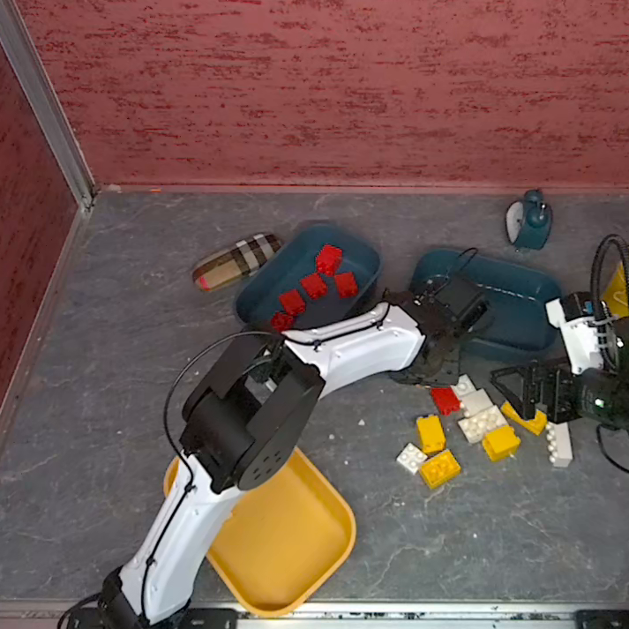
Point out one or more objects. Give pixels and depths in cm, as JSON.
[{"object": "red lego", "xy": [329, 258], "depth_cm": 109.8}, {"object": "plaid fabric pouch", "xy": [235, 261], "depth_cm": 109.6}, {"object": "yellow lego", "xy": [438, 470], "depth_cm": 88.8}, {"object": "yellow lego", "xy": [502, 442], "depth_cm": 89.9}, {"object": "yellow lego centre upright", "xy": [430, 433], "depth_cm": 90.0}, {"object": "teal white small bottle", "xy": [528, 220], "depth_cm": 110.3}]
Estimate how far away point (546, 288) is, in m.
1.026
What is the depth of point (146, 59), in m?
1.062
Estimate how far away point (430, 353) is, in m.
0.731
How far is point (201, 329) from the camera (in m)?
1.046
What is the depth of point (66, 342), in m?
1.032
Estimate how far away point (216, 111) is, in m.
1.137
